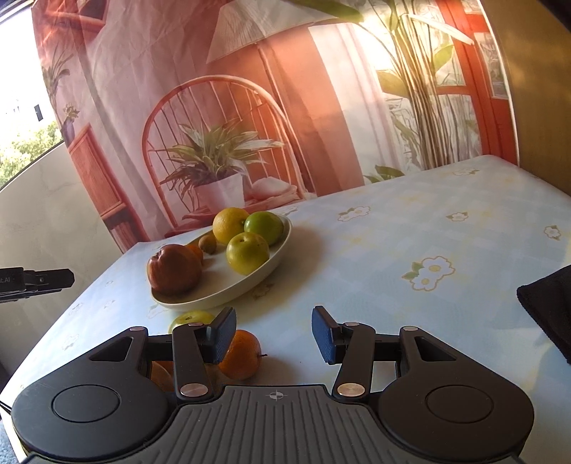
real distance the spot at <187, 211> to the spot at <143, 93>:
34 cm
real distance the spot at <347, 78> to the spot at <400, 312>:
45 cm
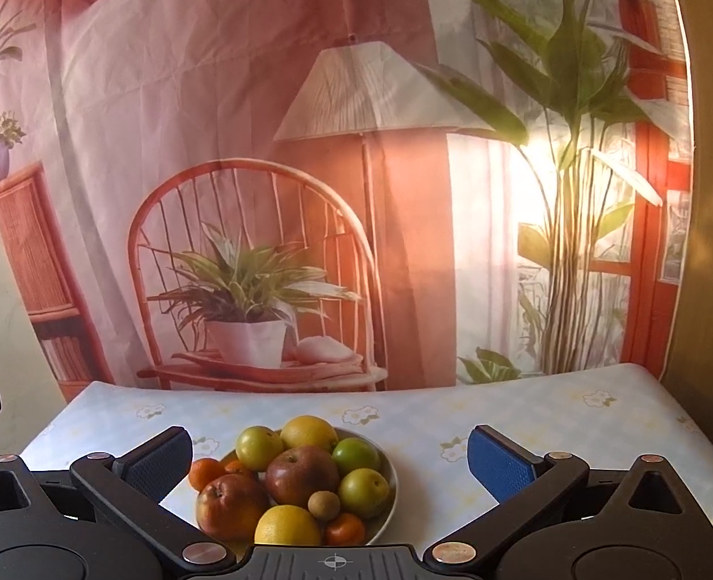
real distance the spot at <371, 200> to the spot at <523, 209>:
21 cm
real distance the spot at <173, 374> to the spot at <571, 140>:
75 cm
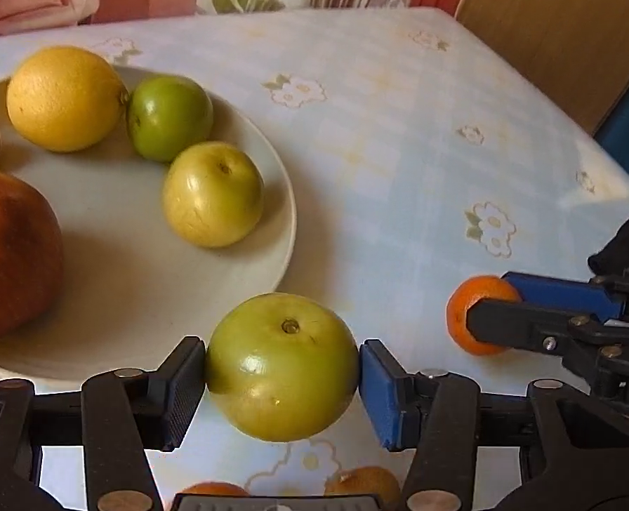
real distance the spot at <423, 33> to the spot at <587, 454>:
50 cm
real distance the spot at <459, 108> to the spot at <505, 489>:
30 cm
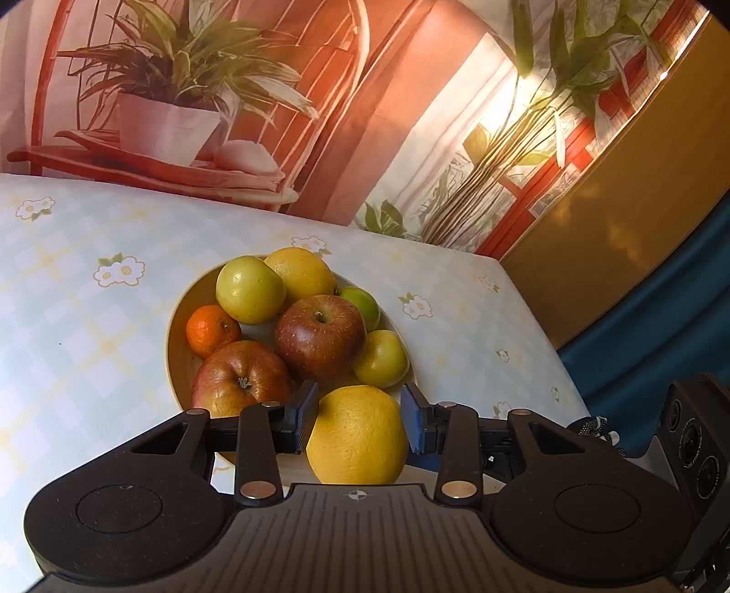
real distance the spot at <461, 51> to the spot at <65, 308>:
51 cm
real distance the spot at <143, 116> to the spot at <187, 91>:
6 cm
